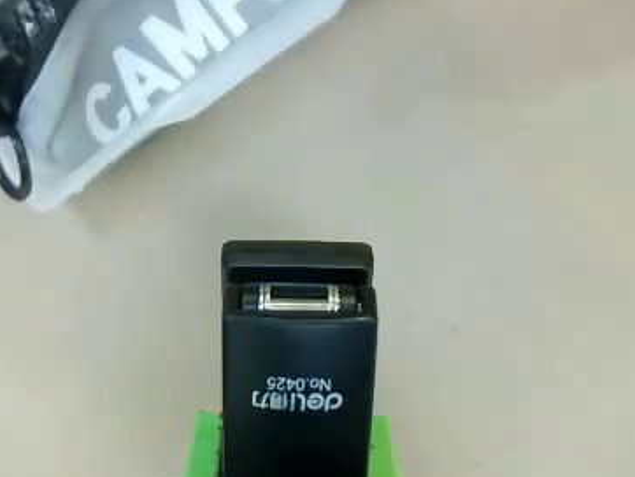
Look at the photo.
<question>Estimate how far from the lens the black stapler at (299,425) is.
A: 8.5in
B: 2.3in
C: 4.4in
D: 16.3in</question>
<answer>C</answer>
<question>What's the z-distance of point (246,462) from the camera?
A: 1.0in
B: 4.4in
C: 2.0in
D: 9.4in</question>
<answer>B</answer>
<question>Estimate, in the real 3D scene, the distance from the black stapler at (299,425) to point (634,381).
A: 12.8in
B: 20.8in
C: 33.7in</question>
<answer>A</answer>
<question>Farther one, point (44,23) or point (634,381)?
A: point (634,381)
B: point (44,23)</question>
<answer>A</answer>
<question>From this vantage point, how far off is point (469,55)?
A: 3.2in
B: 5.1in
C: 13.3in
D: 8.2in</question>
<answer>C</answer>
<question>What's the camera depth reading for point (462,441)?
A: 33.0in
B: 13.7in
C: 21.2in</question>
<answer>B</answer>
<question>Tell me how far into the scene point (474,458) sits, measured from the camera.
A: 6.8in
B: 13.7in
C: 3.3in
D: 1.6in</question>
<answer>B</answer>
